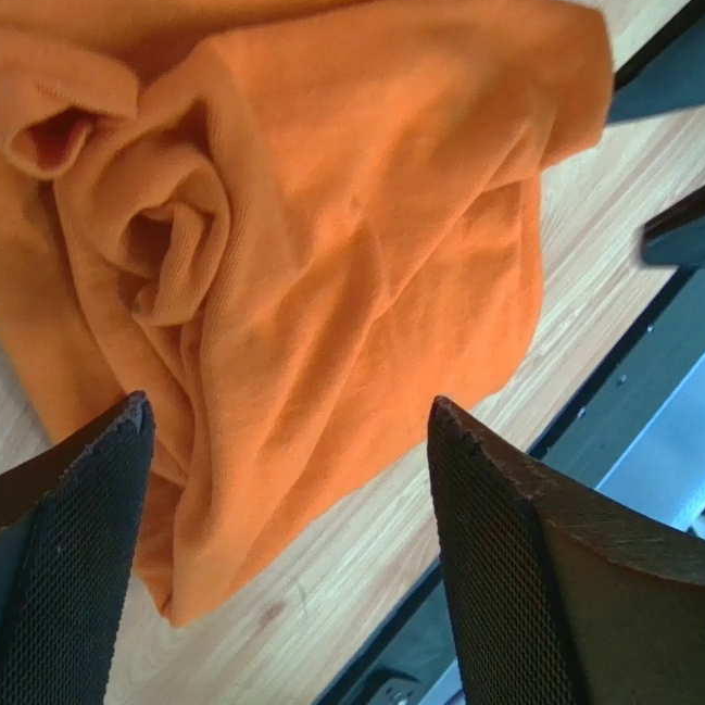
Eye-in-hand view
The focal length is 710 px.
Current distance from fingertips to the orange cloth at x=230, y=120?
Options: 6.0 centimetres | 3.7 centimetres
6.0 centimetres

